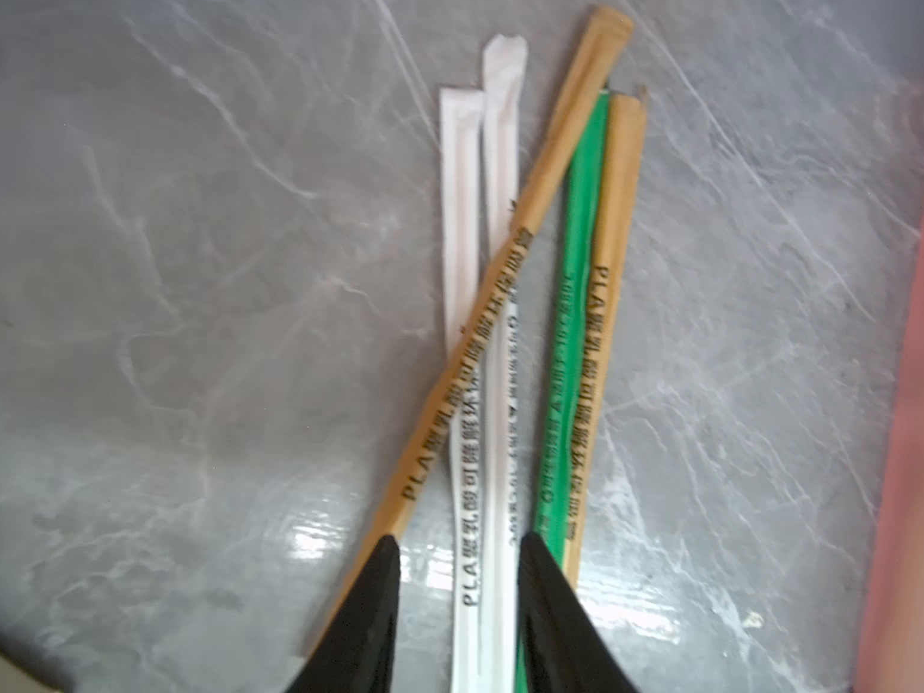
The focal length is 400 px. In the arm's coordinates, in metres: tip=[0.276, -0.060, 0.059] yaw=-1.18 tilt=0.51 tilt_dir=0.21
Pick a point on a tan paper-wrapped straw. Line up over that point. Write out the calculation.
Tan paper-wrapped straw: at (627, 109)
Where the gripper would land: (453, 489)
Gap right in the picture: about 0.063 m
Gap up in the picture: about 0.123 m
Picture right, in the arm's axes = (cos(yaw), sin(yaw)) = (cos(-1.18), sin(-1.18)) = (0.381, -0.925)
Picture up, in the arm's axes = (-sin(yaw), cos(yaw)) = (0.925, 0.381)
Move = gap right * picture right + gap up * picture up = 0.063 * (0.381, -0.925) + 0.123 * (0.925, 0.381) = (0.138, -0.011) m
New position = tip + move = (0.276, -0.060) + (0.138, -0.011) = (0.414, -0.071) m
Length of the move = sqrt(0.138^2 + (-0.011)^2) = 0.138 m
Lined up before the move (within 0.02 m)? 0.138 >= 0.02, so no
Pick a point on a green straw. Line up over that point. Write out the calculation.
Green straw: at (584, 176)
Where the gripper would land: (453, 489)
Gap right in the picture: about 0.047 m
Gap up in the picture: about 0.102 m
Picture right, in the arm's axes = (cos(yaw), sin(yaw)) = (cos(-1.18), sin(-1.18)) = (0.381, -0.925)
Picture up, in the arm's axes = (-sin(yaw), cos(yaw)) = (0.925, 0.381)
Move = gap right * picture right + gap up * picture up = 0.047 * (0.381, -0.925) + 0.102 * (0.925, 0.381) = (0.112, -0.005) m
New position = tip + move = (0.276, -0.060) + (0.112, -0.005) = (0.388, -0.065) m
Length of the move = sqrt(0.112^2 + (-0.005)^2) = 0.112 m
Lined up before the move (within 0.02 m)? 0.112 >= 0.02, so no
